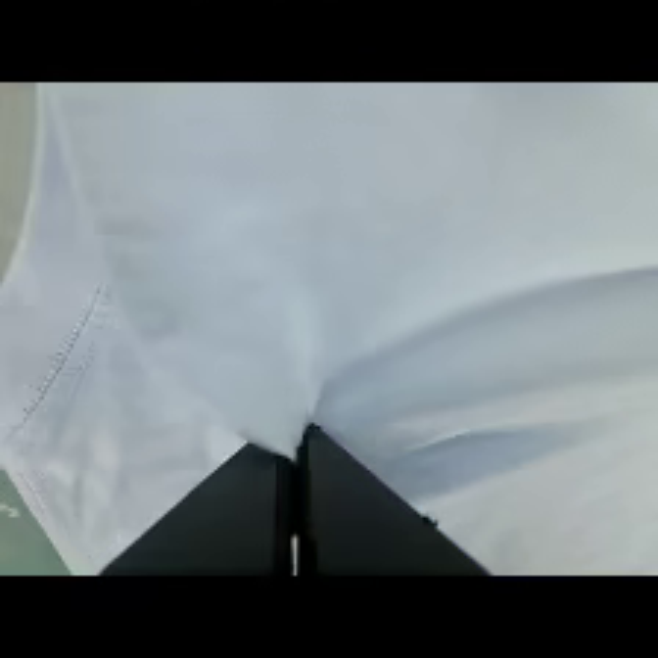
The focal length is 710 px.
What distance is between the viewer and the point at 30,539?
23.9 cm
